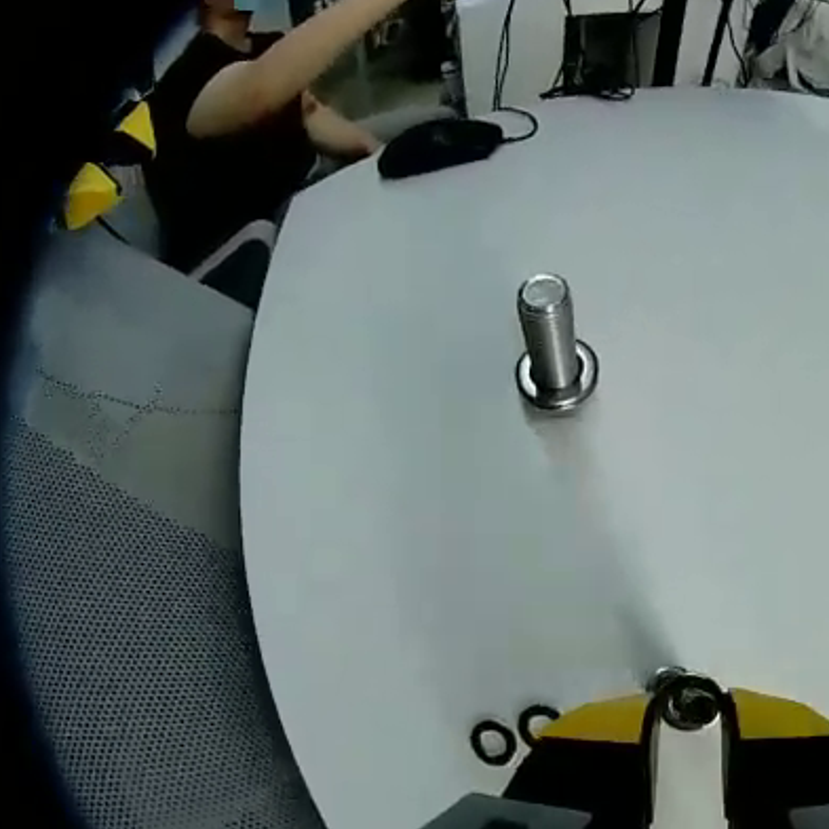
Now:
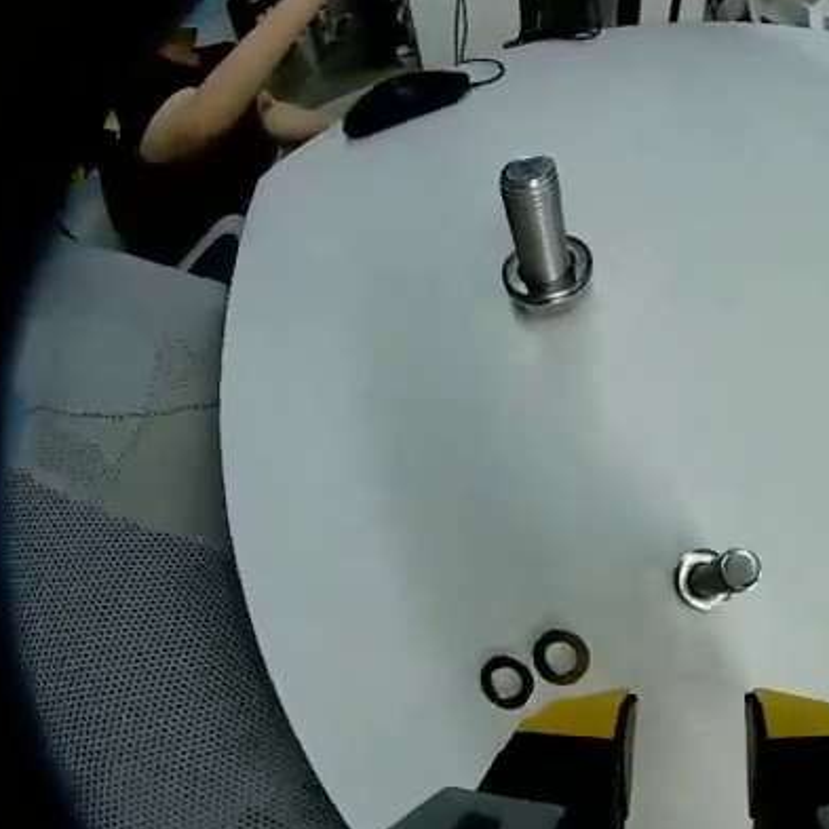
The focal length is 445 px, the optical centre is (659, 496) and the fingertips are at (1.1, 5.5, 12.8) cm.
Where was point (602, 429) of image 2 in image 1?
[596, 533]
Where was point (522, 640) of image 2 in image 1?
[508, 709]
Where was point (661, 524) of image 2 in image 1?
[644, 625]
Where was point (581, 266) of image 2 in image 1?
[588, 374]
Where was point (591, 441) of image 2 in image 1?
[586, 543]
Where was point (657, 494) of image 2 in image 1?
[644, 592]
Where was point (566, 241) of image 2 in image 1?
[576, 350]
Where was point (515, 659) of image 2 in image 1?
[502, 724]
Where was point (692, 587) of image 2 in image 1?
[662, 685]
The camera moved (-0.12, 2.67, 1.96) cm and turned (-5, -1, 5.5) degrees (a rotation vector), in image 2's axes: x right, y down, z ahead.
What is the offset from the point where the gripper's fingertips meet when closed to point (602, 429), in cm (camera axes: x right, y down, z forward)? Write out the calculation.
Same point in image 1: (596, 533)
Lens distortion: small
Without the rotation = (596, 533) rotated by (5, 1, -5.5) degrees = (606, 500)
Parallax in y = 500 - 429 = 71 px
Pixels from centre = 500 - 496 = 4 px
Depth = (focal length * move down - pixels from centre * move ahead) / parallax = (445 * 2.67 - 4 * 1.96) / 71 = (1188.15 - 7.84) / 71 = 1180.31 / 71 = 16.6 cm
Right of the camera = (x - centre x) * depth / focal length = (602 - 659) * 16.6 / 445 = -2.1 cm
Down from the camera = (y - centre y) * depth / focal length = (429 - 496) * 16.6 / 445 = -2.5 cm
From the fingertips = (right, down, depth) - fingertips = (-2.1, -2.5, 16.6) - (1.1, 5.5, 12.8) = (-3.2, -8.0, 3.8) cm
Would the fingertips close on that exact spot? no
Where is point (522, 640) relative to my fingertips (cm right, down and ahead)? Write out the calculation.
Same point in image 1: (508, 709)
Lens distortion: too large to triangulate
Depth by eye ≈ 14.5 cm
Right of the camera ≈ -4.8 cm
Down from the camera ≈ 5.1 cm
From the fingertips = (right, down, depth) - fingertips = (-4.8, 5.1, 14.5) - (1.1, 5.5, 12.8) = (-5.9, -0.4, 1.7) cm
Would the fingertips close on that exact spot? no
